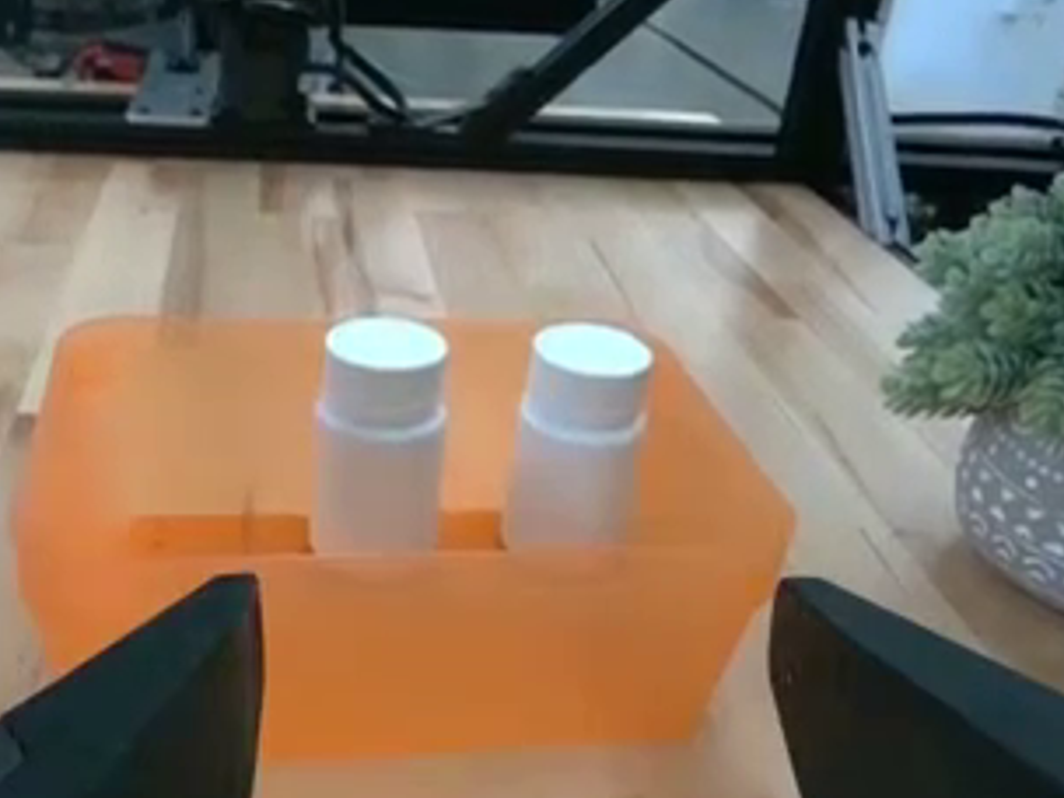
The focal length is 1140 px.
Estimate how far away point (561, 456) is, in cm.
32.2
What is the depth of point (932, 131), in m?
0.804
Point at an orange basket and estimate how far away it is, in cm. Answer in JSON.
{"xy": [467, 645], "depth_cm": 26.9}
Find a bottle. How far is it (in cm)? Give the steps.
Position in the image: (383, 411)
Edge pixels: (315, 434), (441, 438)
Apparent size = √((441 − 315)² + (438 − 434)²) = 126 px
Physical size ≈ 3.6 cm
Distance = focal length × physical size ÷ apparent size = 1140 × 3.6 ÷ 126 = 32.6 cm
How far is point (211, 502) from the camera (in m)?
0.357
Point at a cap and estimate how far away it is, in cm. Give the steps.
Position in the image: (593, 358)
Edge pixels: (529, 370), (644, 385)
Apparent size = √((644 − 529)² + (385 − 370)²) = 116 px
Physical size ≈ 3.2 cm
Distance = focal length × physical size ÷ apparent size = 1140 × 3.2 ÷ 116 = 31.4 cm
